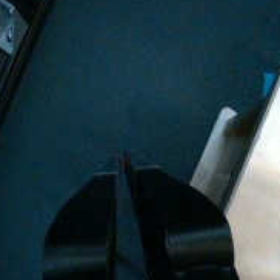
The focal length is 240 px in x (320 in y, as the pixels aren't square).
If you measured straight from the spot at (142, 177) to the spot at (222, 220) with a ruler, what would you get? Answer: Approximately 40 mm
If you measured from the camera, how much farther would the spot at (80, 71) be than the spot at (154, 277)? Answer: Approximately 164 mm
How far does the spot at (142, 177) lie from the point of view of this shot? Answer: Approximately 109 mm
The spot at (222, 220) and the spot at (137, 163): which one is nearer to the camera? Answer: The spot at (222, 220)
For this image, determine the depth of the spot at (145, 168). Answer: Approximately 118 mm
